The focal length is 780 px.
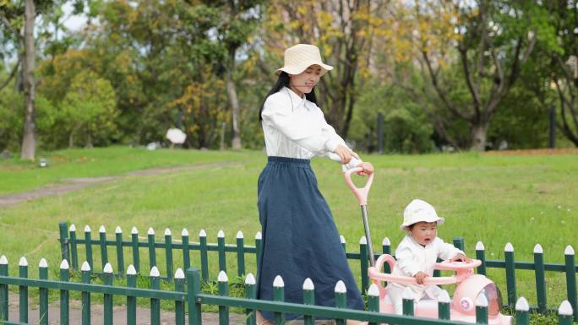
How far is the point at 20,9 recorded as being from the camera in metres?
22.1

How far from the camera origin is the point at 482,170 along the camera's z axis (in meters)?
13.2

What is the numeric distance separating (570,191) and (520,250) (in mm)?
3605

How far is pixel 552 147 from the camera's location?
24094mm

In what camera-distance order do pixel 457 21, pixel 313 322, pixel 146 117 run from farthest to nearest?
pixel 146 117
pixel 457 21
pixel 313 322

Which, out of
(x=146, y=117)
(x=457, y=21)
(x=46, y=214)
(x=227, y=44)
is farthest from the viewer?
(x=146, y=117)

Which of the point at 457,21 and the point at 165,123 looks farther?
the point at 165,123

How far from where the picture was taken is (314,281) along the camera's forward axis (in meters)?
4.58

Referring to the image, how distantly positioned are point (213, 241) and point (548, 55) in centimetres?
2170

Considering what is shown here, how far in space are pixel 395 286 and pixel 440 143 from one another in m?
33.6

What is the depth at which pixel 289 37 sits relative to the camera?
27.3m

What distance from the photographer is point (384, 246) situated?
5.27 meters

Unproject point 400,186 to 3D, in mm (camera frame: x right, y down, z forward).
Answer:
(1684, 359, 11828)

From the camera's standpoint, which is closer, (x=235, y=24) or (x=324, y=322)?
(x=324, y=322)

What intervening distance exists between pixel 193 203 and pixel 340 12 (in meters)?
15.4

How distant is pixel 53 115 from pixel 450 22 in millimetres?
15187

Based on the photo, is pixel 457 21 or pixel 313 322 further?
pixel 457 21

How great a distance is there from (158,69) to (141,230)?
95.7 ft

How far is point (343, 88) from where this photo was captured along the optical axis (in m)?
28.1

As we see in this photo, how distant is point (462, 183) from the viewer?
463 inches

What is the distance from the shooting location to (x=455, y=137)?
34094 millimetres

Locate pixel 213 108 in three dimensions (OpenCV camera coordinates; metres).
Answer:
(-3.79, -2.71, 39.12)

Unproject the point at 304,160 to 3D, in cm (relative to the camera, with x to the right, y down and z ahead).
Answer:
(9, -1, 464)
